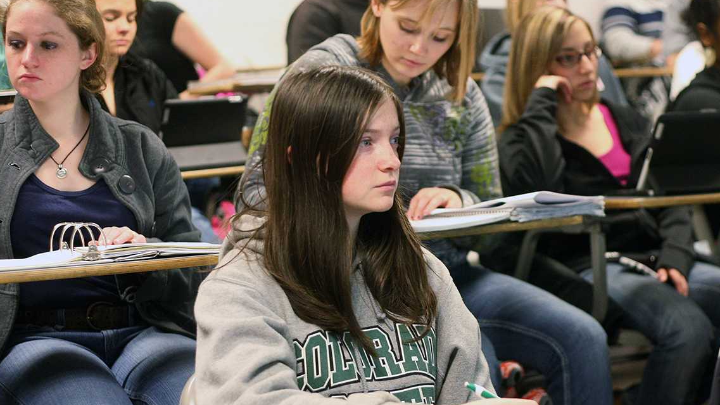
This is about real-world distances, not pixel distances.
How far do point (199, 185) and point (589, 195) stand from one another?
129cm

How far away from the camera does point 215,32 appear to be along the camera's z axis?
5.40m

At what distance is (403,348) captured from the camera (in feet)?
5.32

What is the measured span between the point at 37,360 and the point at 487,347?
0.99 meters

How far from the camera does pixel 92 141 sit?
2.34 m

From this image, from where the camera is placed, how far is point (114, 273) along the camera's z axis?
6.80 ft

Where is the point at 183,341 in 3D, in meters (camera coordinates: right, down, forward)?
(-0.35, 0.28, 2.28)

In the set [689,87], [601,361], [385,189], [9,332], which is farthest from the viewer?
[689,87]

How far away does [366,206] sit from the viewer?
1622 millimetres

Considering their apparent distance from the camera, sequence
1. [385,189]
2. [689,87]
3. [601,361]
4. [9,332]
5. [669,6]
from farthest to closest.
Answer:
[669,6] → [689,87] → [601,361] → [9,332] → [385,189]

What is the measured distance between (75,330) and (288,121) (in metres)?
0.88

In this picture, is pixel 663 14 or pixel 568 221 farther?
pixel 663 14

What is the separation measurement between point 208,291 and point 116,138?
3.05 feet

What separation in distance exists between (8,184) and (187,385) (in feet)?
2.55

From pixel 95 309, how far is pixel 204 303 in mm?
837

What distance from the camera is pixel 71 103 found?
2.37m

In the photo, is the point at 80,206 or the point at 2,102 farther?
the point at 2,102

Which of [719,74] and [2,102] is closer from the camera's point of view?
[2,102]

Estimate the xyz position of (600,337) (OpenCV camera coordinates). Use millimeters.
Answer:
(575, 323, 2693)

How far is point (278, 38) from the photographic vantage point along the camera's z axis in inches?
223

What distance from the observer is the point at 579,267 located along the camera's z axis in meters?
3.15

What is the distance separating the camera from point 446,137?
2779 mm

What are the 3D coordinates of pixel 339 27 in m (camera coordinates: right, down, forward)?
(-0.07, -0.60, 3.96)
